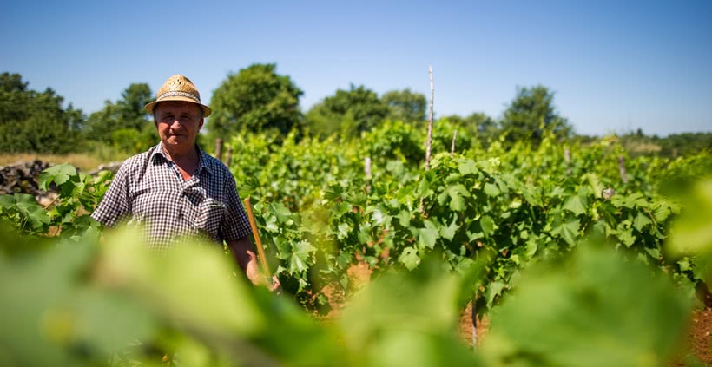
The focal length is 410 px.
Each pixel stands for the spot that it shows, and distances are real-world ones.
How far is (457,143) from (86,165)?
22.8 m

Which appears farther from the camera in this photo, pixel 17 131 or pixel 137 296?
pixel 17 131

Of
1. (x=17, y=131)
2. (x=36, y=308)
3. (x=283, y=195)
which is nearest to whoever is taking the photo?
(x=36, y=308)

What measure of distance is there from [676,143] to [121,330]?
46089 mm

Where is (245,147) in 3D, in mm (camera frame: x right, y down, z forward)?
(-2512, -808, 9328)

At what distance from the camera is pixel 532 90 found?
162 ft

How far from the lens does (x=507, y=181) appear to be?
4.01 metres

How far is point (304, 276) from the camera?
12.1ft

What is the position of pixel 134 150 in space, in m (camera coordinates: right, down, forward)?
(-14.39, -2.14, 26.67)

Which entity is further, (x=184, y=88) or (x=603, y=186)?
(x=603, y=186)

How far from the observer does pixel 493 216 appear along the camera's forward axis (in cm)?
431

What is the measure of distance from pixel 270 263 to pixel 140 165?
1357mm

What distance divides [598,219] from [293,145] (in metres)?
7.41

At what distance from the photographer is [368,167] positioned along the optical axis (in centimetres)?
752

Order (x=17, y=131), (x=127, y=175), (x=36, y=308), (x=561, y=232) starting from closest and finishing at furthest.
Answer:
1. (x=36, y=308)
2. (x=127, y=175)
3. (x=561, y=232)
4. (x=17, y=131)

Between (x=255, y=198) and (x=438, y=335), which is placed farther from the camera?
(x=255, y=198)

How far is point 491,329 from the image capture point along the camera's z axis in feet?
1.27

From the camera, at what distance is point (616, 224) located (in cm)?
381

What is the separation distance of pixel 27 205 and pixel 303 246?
1.92m

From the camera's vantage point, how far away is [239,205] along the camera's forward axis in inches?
107

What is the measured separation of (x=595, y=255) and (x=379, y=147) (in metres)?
8.96

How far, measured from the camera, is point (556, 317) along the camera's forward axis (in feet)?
1.02

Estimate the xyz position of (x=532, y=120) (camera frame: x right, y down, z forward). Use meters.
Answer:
(20.58, -7.38, 47.88)
